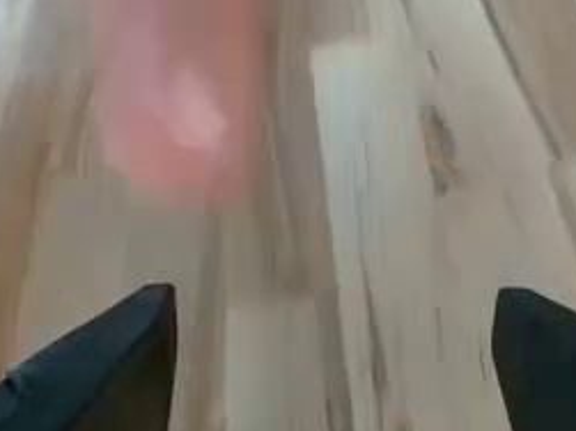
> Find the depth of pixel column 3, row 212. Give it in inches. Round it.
Close to 13in.
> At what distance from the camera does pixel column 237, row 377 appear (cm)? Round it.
Maybe 27cm.
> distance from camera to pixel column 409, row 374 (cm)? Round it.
That's 25cm.
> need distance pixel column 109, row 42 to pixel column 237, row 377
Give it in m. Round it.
Somewhere around 0.22m.
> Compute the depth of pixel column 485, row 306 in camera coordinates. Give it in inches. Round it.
Approximately 10in.
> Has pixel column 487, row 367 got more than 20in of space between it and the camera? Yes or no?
no
